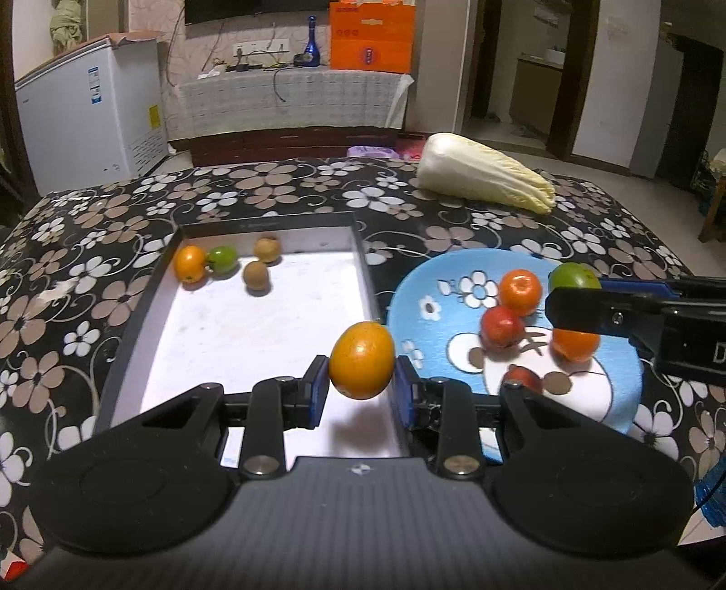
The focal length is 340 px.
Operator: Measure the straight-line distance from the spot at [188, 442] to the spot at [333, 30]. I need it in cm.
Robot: Between the spot at [188, 442] and the spot at [333, 30], the distance is 179 cm.
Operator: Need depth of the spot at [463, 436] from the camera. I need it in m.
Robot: The z-distance from the camera to the spot at [463, 436] is 0.07 m.
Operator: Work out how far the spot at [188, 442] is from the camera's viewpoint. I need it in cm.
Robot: The spot at [188, 442] lies at roughly 6 cm from the camera.
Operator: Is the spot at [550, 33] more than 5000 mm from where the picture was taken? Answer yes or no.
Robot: No.
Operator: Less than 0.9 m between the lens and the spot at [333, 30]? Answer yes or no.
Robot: No.
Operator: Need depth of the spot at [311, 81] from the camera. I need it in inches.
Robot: Along the camera's viewing axis, the spot at [311, 81] is 57 in out.
